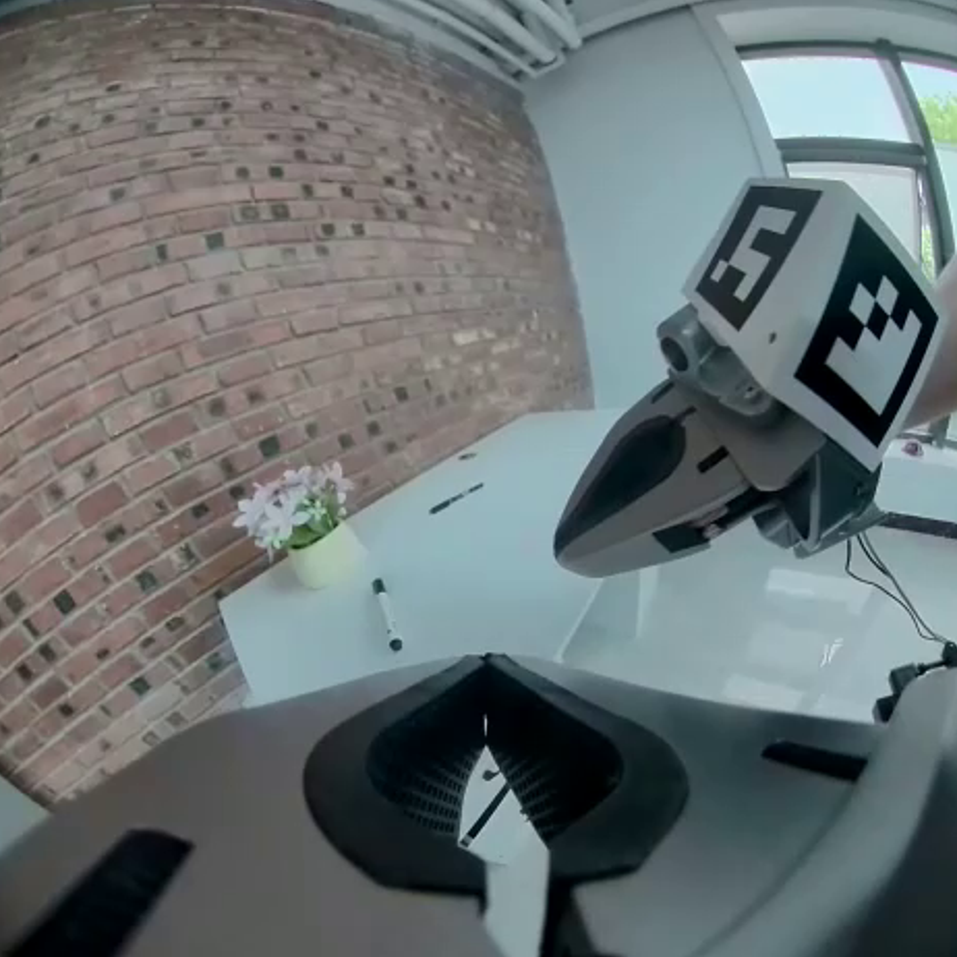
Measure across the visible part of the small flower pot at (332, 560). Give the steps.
Real size ~ 12.8 cm
Edges: (296, 576), (360, 541)
Apparent size = sqrt((360 - 296)**2 + (576 - 541)**2) = 73 px
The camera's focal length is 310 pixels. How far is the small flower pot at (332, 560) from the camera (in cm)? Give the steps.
Distance = focal length * real size / apparent size = 310 * 12.8 / 73 = 54.4 cm
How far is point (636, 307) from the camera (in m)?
1.452
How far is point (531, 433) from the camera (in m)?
1.052
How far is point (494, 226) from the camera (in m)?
1.033
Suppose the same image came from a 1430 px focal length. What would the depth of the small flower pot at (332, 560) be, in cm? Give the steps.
Distance = focal length * real size / apparent size = 1430 * 12.8 / 73 = 250.7 cm
